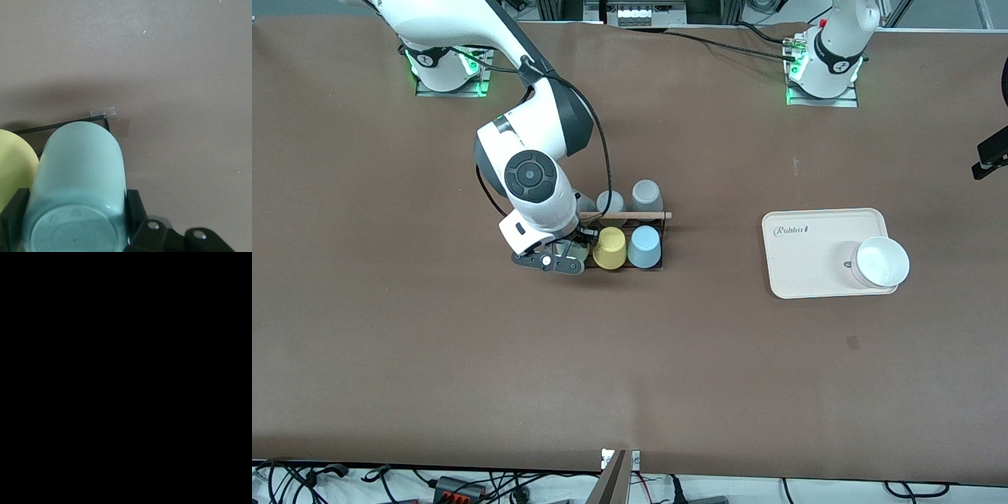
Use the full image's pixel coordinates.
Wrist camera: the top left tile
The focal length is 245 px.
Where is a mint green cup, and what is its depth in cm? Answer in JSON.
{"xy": [75, 194], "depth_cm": 12.6}
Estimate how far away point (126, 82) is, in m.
0.291
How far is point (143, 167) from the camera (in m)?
0.316
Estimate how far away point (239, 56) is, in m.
0.285
